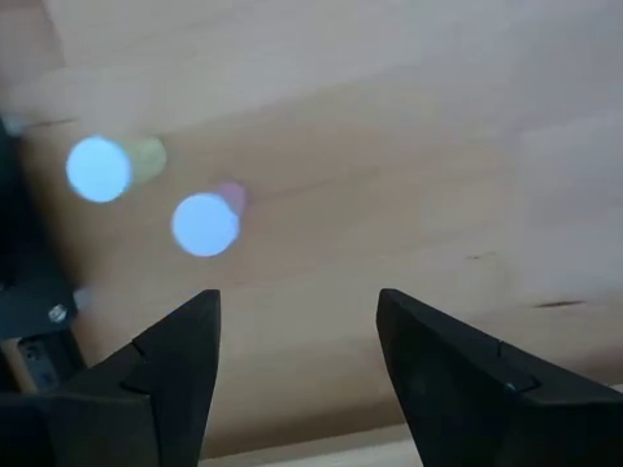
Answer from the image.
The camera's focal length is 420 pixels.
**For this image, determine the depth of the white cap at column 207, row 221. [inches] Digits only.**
7.0

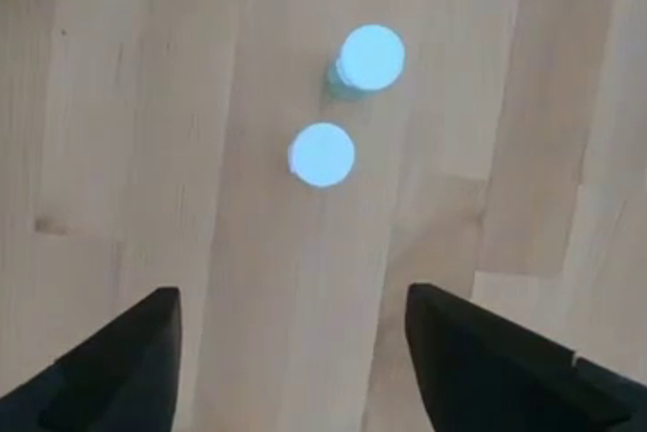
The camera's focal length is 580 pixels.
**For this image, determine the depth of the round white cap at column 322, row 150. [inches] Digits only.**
9.4

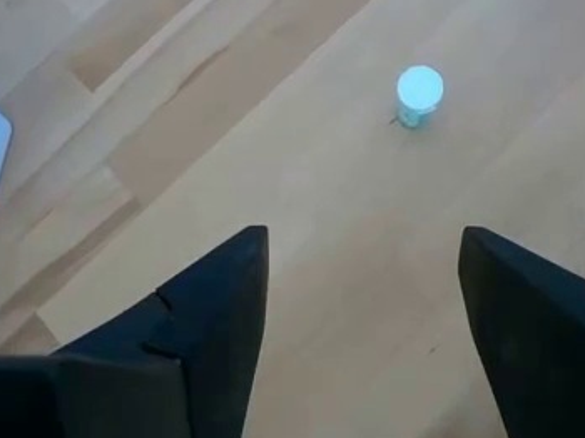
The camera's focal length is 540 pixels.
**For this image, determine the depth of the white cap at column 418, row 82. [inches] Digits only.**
12.4

